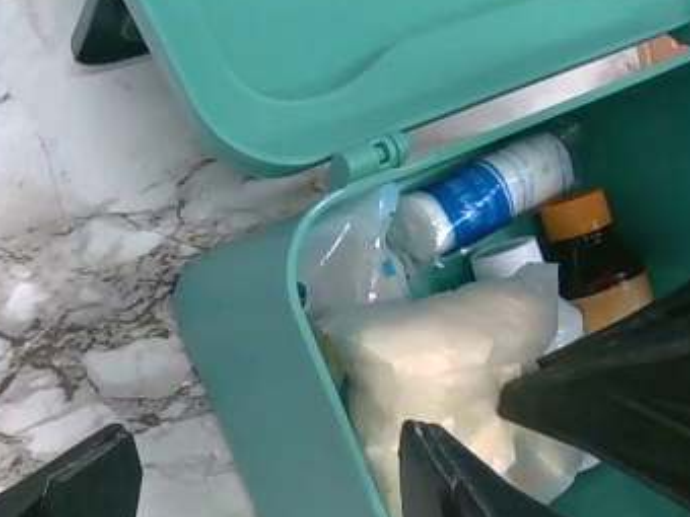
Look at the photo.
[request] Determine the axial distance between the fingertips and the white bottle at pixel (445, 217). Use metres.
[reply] 0.16 metres
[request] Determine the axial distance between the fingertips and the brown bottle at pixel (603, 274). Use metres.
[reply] 0.16 metres
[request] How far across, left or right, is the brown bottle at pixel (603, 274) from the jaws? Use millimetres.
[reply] 138 millimetres to the right
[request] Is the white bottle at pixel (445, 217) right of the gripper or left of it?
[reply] right
